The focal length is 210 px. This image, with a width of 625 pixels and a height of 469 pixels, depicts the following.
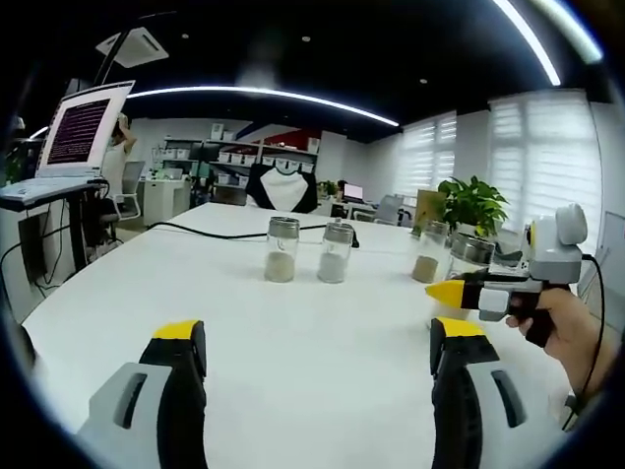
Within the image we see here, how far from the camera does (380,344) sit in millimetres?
181

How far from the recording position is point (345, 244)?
308 millimetres

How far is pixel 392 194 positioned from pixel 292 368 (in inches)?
167.17

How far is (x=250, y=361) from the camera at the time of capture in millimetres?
140

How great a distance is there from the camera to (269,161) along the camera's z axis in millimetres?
4575

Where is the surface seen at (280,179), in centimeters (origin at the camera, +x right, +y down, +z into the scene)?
(-20.4, -34.0, 125.5)

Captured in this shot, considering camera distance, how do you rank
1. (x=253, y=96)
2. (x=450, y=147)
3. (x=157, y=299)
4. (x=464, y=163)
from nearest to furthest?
(x=157, y=299) < (x=464, y=163) < (x=450, y=147) < (x=253, y=96)

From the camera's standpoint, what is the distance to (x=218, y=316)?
18.6 cm

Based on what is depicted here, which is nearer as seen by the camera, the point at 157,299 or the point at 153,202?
the point at 157,299

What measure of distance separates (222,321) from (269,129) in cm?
521.8

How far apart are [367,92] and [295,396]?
12.749 ft

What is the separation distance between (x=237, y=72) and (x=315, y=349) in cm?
388.7

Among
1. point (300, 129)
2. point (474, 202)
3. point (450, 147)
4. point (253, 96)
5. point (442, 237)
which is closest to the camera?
point (442, 237)

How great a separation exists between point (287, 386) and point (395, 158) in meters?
4.535

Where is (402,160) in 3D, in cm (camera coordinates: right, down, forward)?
(178.9, -149.2, 370.7)

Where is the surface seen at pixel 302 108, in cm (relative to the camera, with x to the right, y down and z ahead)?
(-24.5, -283.8, 409.5)

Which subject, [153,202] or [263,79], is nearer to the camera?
[153,202]

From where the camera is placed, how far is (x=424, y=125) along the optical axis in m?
3.015

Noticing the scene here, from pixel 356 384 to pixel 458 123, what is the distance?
3.469 metres

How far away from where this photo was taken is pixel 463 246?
0.595ft

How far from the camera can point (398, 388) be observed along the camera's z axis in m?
0.122

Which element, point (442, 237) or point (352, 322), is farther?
point (442, 237)

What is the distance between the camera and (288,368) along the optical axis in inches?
5.48
